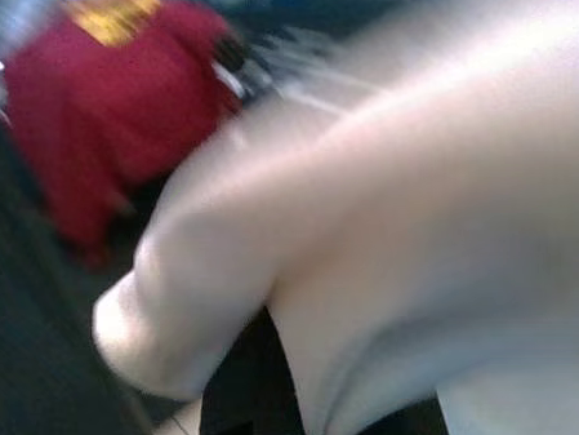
**Give the 3D distance separating the surface at (316, 427) and the surface at (360, 430).**
0.2in

**From where this photo was taken, how far away is the surface at (252, 258)?**
2.6in

**Quick one: depth of the surface at (232, 325)?**
2.8in

**distance from camera to the surface at (316, 427)?**
2.6in

**does the camera sit more than 6in from the surface at (337, 404)**
No

**Please report the distance between the lens and the surface at (280, 368).**
2.5in

